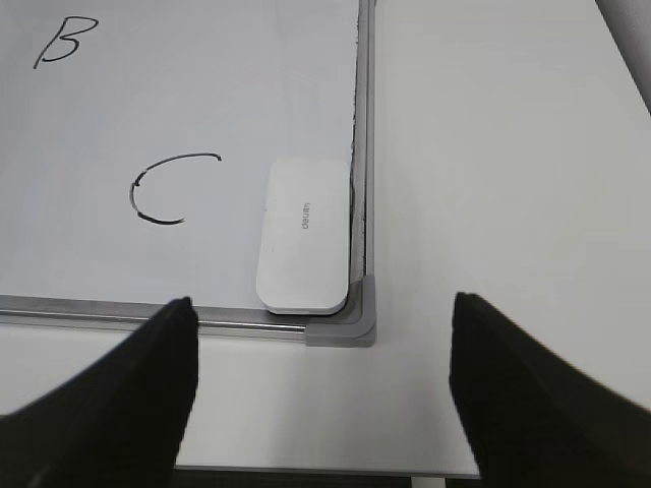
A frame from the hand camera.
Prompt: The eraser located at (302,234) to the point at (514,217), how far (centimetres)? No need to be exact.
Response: 17 cm.

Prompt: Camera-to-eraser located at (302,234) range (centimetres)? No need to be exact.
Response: 36 cm.

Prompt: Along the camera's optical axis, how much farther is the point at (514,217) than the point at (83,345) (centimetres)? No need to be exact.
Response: 6 cm.

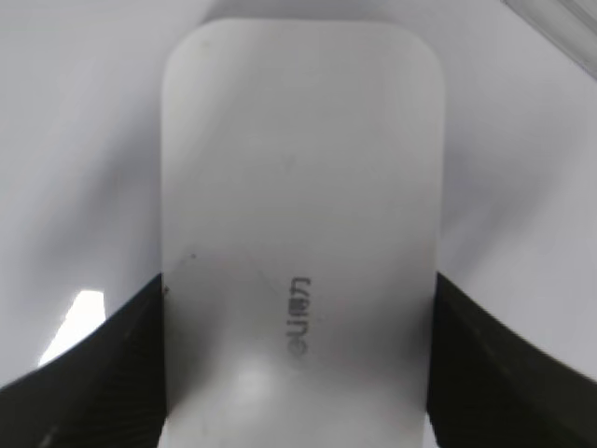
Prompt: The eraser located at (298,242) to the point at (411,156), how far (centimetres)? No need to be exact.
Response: 3 cm.

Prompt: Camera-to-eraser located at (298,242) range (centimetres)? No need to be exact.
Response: 10 cm.

